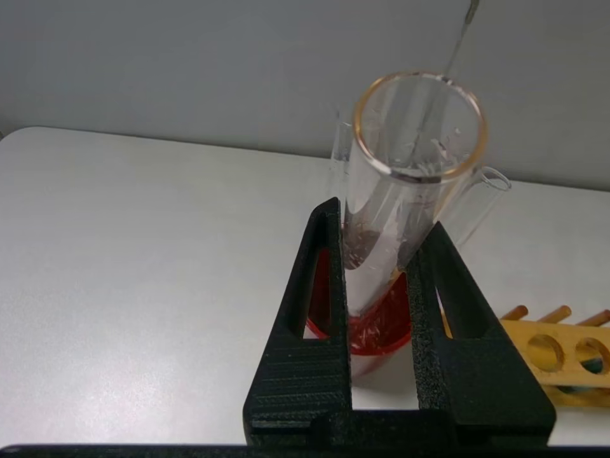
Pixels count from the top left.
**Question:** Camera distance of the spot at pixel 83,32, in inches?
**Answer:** 12.7 in

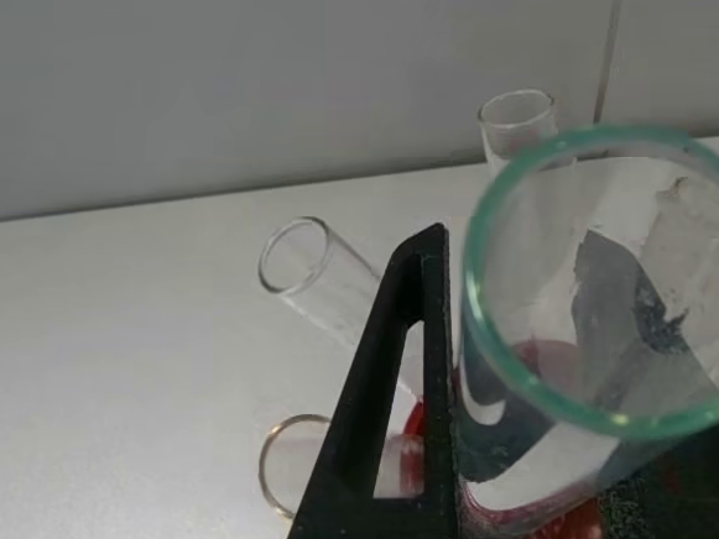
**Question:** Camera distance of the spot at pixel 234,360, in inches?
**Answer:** 13.6 in

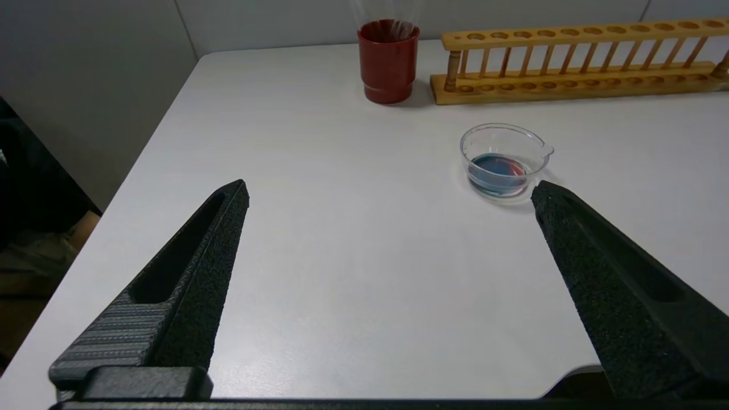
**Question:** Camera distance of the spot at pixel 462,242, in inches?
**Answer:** 13.6 in

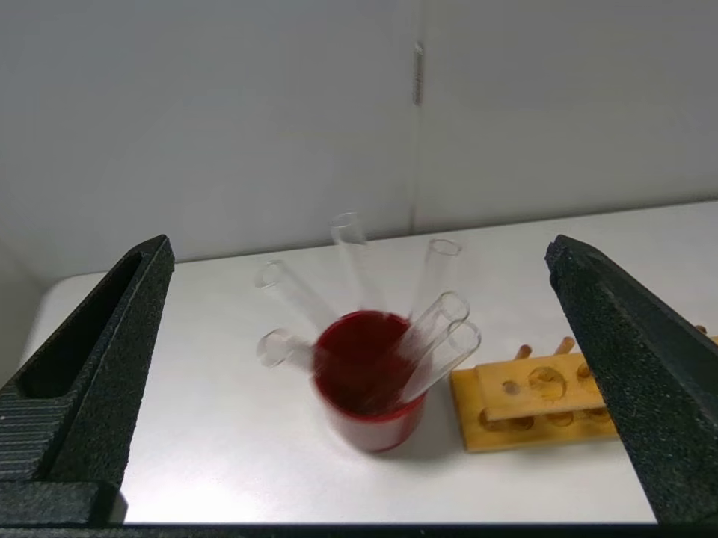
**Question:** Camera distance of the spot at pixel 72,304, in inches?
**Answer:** 18.9 in

